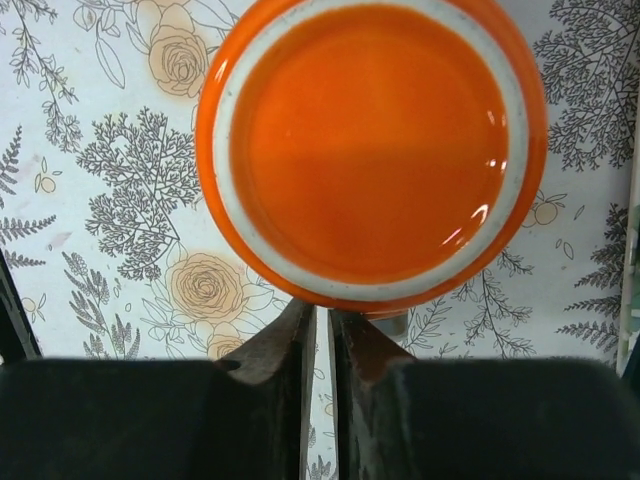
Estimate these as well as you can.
range to the salmon-pink mug from gripper tips: 7.5 cm
